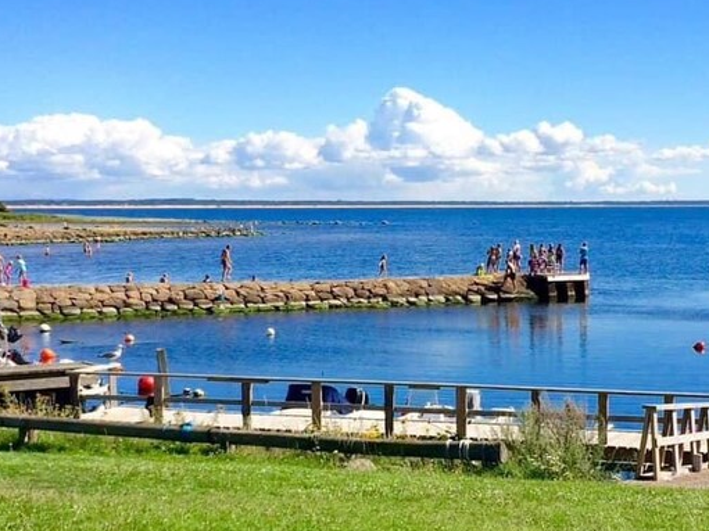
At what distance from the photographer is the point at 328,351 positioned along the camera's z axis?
44435 mm

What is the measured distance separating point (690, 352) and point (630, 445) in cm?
2751

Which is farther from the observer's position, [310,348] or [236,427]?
[310,348]

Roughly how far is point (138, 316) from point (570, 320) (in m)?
17.9

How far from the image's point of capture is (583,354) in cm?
4372

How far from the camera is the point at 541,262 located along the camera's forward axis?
223ft

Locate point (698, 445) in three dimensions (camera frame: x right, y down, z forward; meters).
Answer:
(4.41, 2.32, 16.56)

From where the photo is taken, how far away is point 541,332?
50754 mm

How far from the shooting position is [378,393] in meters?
31.6

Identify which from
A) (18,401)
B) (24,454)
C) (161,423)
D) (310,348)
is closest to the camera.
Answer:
(24,454)

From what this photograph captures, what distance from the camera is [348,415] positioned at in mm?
20071

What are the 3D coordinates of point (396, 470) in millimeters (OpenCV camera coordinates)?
(487, 2390, 15334)

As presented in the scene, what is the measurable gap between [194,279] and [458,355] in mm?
39032

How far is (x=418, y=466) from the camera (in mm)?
16141

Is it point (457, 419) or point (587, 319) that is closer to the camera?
point (457, 419)

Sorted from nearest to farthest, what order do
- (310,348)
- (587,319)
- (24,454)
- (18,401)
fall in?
(24,454) → (18,401) → (310,348) → (587,319)

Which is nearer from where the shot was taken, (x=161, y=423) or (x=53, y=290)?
(x=161, y=423)

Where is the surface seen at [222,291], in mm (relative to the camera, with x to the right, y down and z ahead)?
(-5720, 1169, 58753)

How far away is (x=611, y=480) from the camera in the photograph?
14947 millimetres

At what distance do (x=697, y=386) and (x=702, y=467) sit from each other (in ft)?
64.9

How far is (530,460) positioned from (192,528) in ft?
22.1

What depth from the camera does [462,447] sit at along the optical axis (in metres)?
15.9

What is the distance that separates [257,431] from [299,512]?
7.42m
